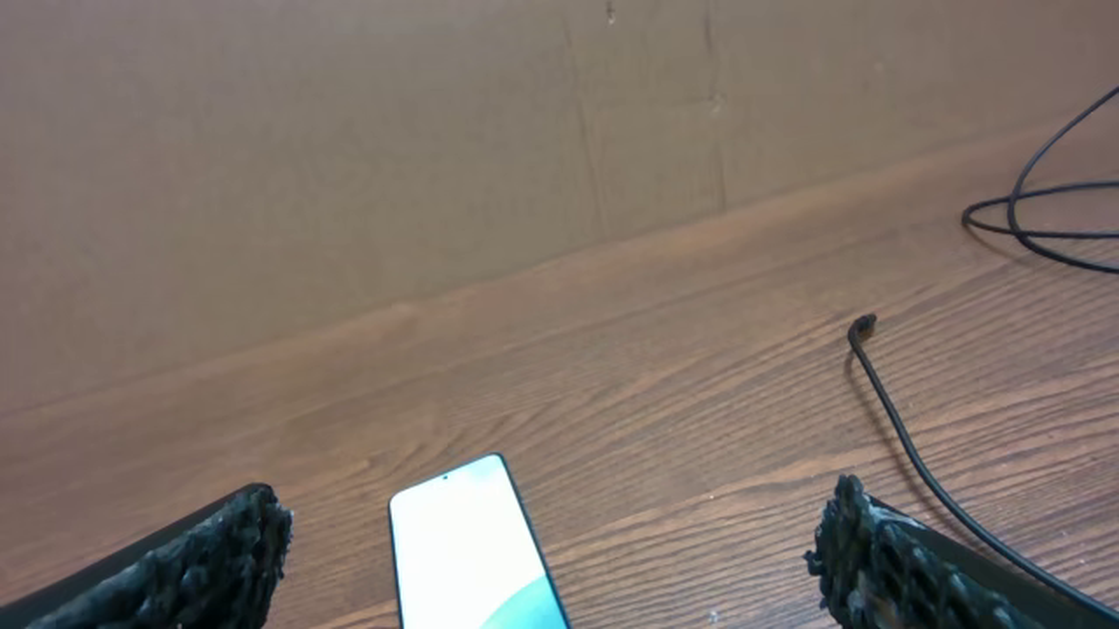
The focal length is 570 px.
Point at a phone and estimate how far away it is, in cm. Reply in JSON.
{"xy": [476, 584], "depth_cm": 27.6}
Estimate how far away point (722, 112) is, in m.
0.608
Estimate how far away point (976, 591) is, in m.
0.063
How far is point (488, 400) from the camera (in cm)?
42.6
